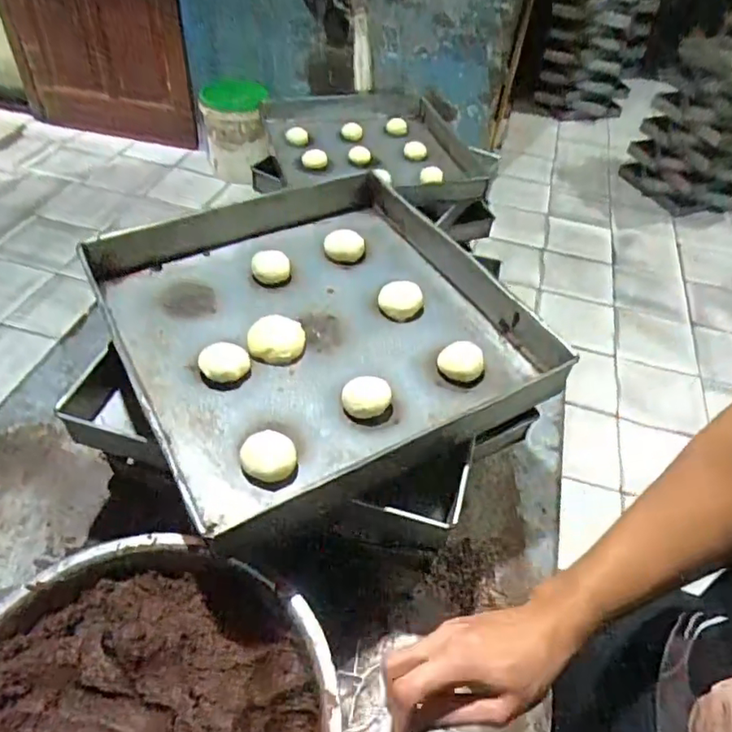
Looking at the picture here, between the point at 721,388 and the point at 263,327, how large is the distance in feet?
7.009

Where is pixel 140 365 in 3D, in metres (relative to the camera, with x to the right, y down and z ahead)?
(-0.270, 0.000, 0.681)

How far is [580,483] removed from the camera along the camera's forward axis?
1805mm

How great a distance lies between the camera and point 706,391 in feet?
7.177

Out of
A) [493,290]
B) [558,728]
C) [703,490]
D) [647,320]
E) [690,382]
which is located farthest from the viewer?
[647,320]

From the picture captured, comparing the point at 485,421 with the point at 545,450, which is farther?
the point at 545,450

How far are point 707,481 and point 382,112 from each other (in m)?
1.466

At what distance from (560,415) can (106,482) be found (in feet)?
2.240

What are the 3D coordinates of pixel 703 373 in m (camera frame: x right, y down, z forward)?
(1.341, 0.031, 2.255)

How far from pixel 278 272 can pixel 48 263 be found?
2.179m

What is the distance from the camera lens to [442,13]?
2310 millimetres

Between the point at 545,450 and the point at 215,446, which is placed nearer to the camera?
the point at 215,446

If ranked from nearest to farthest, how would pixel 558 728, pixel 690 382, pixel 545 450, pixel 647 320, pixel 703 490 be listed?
pixel 703 490, pixel 558 728, pixel 545 450, pixel 690 382, pixel 647 320

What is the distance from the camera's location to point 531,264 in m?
2.760

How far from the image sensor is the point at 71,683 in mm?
511

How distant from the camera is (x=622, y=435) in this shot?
1.921m

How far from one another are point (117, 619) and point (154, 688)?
0.231 ft

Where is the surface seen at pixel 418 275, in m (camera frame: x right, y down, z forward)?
(0.075, -0.130, 0.815)

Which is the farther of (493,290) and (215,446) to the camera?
(493,290)

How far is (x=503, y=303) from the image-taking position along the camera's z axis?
0.723m

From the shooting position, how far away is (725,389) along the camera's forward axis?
2.207m

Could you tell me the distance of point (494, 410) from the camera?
610 millimetres

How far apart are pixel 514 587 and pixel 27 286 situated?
2.414 metres
